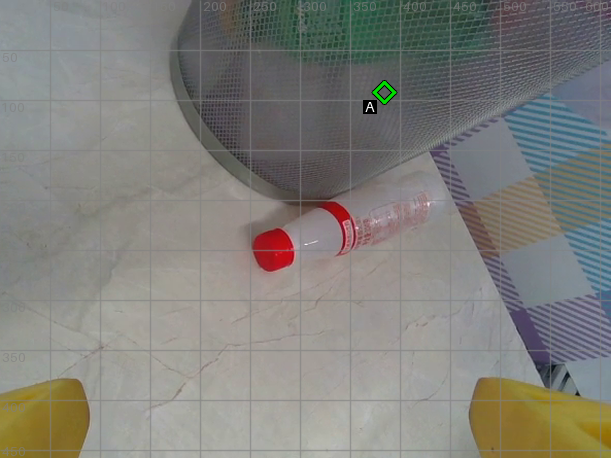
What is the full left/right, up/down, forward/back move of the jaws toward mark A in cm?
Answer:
6.5 centimeters to the right, 5.0 centimeters up and 18.8 centimeters forward, relative to the hand.
